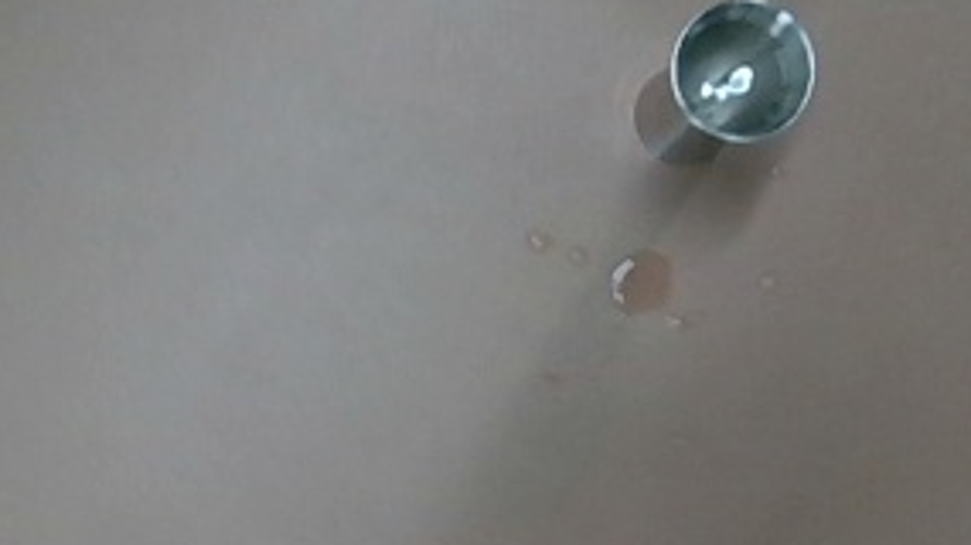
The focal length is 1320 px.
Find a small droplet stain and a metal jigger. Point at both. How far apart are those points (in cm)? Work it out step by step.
Small droplet stain: at (642, 284), depth ≈ 54.7 cm
Metal jigger: at (737, 76), depth ≈ 50.9 cm
Gap across the image ≈ 8.4 cm
Depth gap = 54.7 - 50.9 = 3.8 cm
Total distance = √(gap across the image² + depth gap²) = √(8.4² + 3.8²) = 9.2 cm
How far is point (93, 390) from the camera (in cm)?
53.8
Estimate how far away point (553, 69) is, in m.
0.54
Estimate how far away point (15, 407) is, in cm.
53.6
